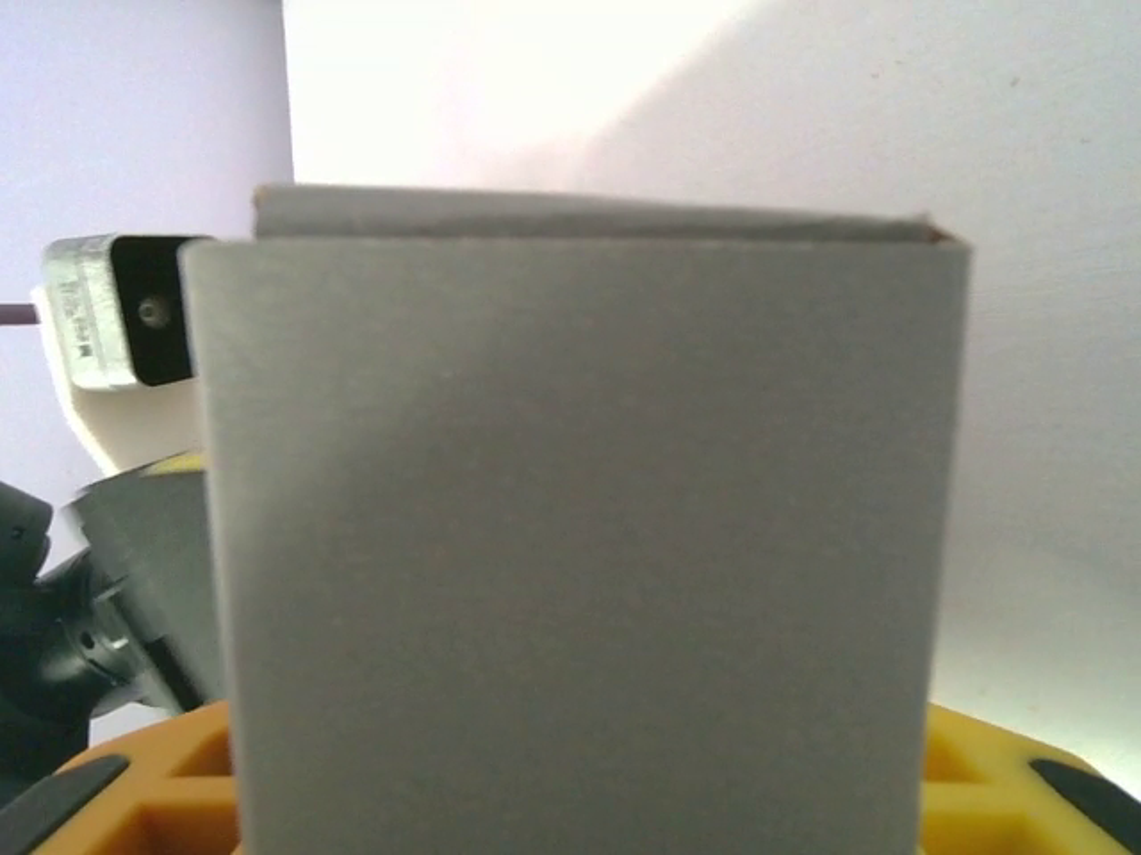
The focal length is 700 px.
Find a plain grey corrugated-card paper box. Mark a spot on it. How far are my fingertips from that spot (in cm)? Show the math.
Where the fingertips would meet: pixel (581, 691), depth ≈ 9.4 cm
Plain grey corrugated-card paper box: pixel (580, 472), depth ≈ 4.4 cm
Ahead = object depth - fingertip depth = 4.4 - 9.4 = -5.0 cm
Right of the fingertips ≈ -0.1 cm
Down from the fingertips ≈ -3.3 cm
Distance = sqrt(ahead^2 + right^2 + down^2) = sqrt((-5.0)^2 + (-0.1)^2 + (-3.3)^2) = 6.0 cm
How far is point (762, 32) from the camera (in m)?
0.16
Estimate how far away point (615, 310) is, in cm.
4.2
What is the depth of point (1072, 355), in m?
0.11
